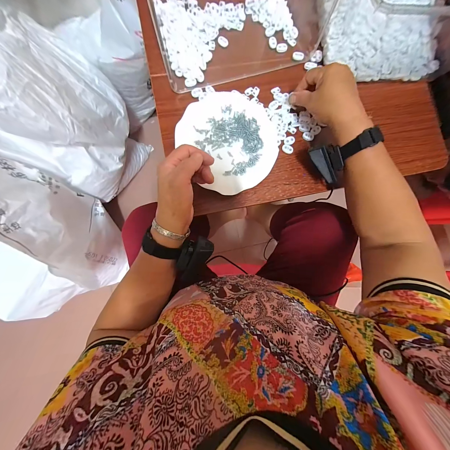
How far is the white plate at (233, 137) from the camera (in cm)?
35.5
